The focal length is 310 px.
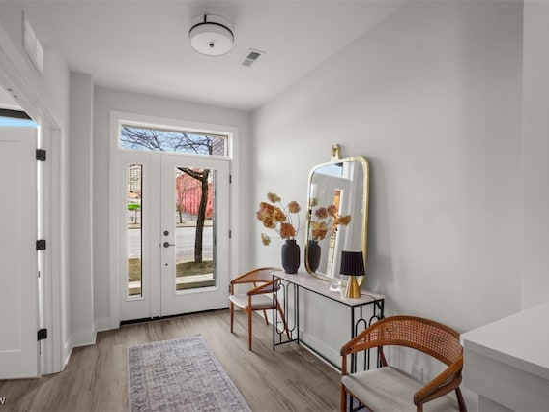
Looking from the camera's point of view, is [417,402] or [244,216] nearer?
[417,402]

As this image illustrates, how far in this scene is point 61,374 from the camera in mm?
2453

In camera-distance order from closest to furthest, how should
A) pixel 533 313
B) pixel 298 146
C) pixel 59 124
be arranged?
pixel 533 313 → pixel 59 124 → pixel 298 146

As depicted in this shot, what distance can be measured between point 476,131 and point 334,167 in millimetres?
1130

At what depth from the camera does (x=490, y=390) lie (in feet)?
2.12

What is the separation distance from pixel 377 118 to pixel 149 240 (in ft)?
9.43

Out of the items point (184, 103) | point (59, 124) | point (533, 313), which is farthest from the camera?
point (184, 103)

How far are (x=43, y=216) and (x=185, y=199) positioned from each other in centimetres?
168

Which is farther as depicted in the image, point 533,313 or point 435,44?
point 435,44

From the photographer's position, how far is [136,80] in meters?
3.26

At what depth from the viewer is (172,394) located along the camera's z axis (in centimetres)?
222

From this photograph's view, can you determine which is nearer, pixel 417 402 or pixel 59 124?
pixel 417 402

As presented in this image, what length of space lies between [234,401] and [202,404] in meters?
0.22

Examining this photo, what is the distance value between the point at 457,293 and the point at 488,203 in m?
0.53

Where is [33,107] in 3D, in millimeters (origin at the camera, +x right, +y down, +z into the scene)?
(-1623, -660, 2008)

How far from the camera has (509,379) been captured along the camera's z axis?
0.62m

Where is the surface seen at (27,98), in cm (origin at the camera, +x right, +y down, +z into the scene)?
(-153, -67, 185)

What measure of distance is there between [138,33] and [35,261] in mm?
1976

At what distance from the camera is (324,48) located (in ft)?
8.73

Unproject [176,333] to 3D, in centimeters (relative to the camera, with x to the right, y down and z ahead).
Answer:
(-108, 139, 334)

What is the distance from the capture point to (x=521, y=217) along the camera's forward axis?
1540 millimetres

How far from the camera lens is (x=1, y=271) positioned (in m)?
2.31

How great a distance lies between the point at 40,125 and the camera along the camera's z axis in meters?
2.38
